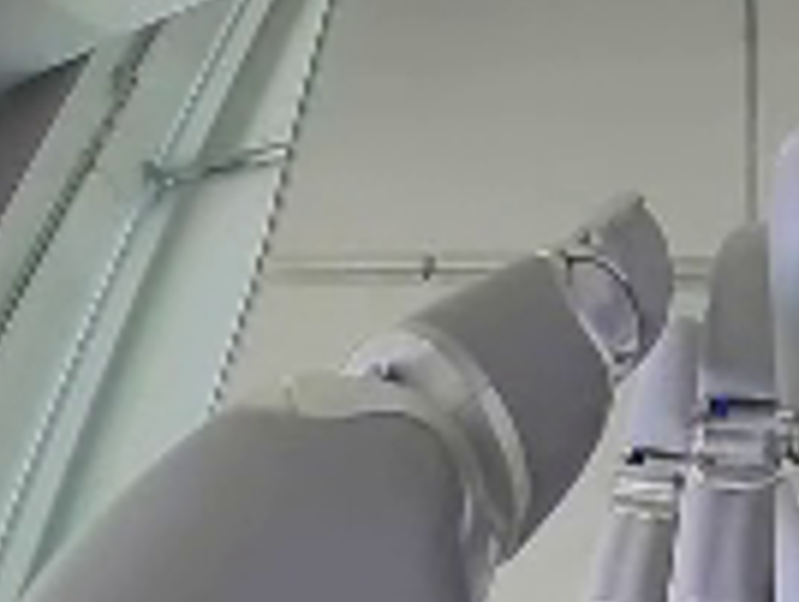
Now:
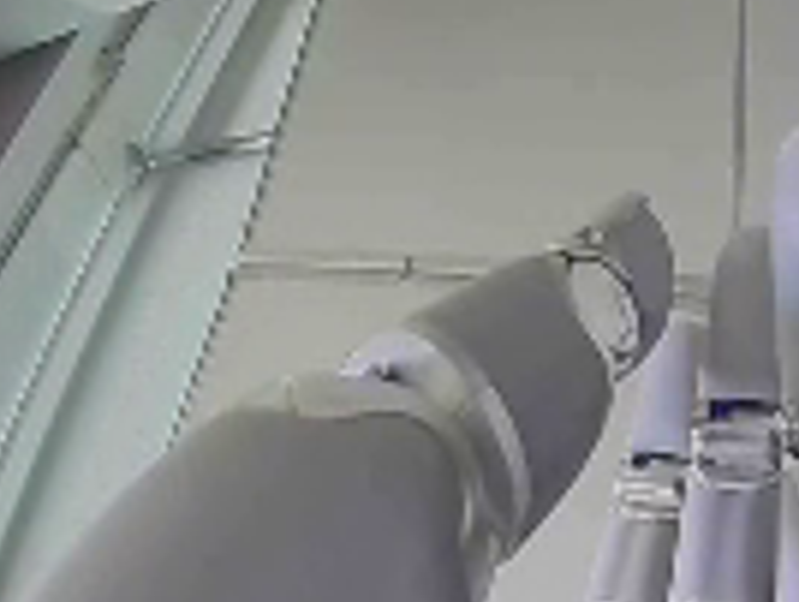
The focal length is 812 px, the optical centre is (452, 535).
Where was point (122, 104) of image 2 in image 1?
[137, 122]
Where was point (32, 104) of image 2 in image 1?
[50, 126]
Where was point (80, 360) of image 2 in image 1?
[105, 376]
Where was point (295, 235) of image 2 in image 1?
[313, 241]
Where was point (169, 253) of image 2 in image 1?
[190, 265]
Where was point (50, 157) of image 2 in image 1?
[68, 178]
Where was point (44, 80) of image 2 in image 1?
[60, 102]
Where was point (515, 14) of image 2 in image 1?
[525, 10]
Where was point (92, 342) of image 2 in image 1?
[116, 358]
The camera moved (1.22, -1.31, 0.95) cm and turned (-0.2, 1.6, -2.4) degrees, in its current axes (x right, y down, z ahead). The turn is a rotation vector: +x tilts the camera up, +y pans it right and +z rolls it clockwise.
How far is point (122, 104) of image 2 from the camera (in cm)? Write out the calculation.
Match in image 1: (137, 122)
Lens distortion: too large to triangulate
Estimated depth ≈ 187.6 cm
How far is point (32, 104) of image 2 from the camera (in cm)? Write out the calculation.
Match in image 1: (50, 126)
Lens distortion: too large to triangulate
Estimated depth ≈ 162.3 cm
